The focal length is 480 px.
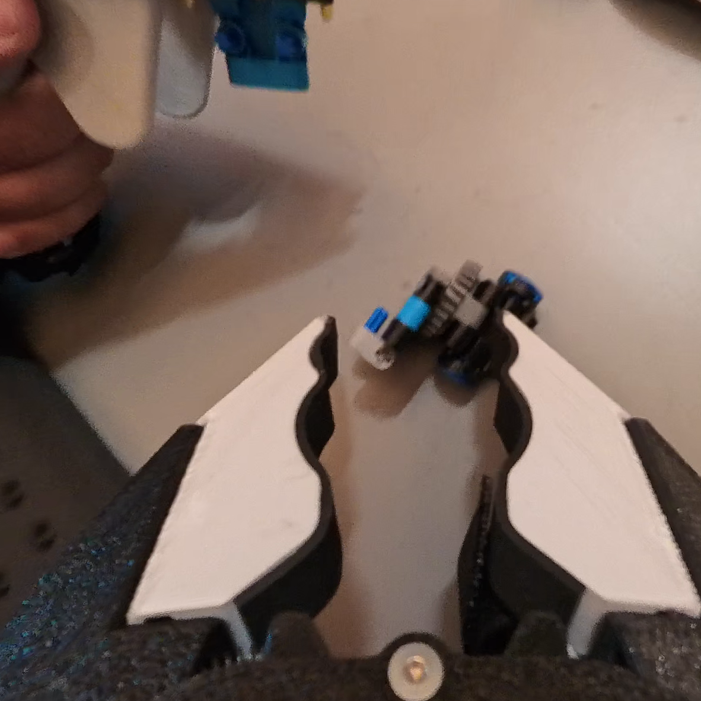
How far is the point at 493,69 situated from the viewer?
18.0cm

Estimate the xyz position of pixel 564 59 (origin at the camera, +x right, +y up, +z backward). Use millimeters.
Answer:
(81, 107, -169)

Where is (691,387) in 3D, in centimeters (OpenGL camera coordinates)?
(10.8, -1.2, -13.4)

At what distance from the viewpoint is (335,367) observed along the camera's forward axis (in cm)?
13.5

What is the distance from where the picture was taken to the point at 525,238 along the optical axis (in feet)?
0.537

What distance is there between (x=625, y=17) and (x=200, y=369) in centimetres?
20.9

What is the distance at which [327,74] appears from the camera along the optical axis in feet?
0.687

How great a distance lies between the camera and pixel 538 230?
162mm

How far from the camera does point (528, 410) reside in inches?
3.55

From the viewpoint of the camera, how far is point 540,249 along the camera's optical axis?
0.161 meters

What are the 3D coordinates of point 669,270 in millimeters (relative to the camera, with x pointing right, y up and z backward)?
(106, 26, -143)

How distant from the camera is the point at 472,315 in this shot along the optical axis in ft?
0.483

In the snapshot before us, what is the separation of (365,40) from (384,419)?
15.7 centimetres

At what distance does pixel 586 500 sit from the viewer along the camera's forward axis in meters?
0.070

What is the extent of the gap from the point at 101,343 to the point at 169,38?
0.128 m
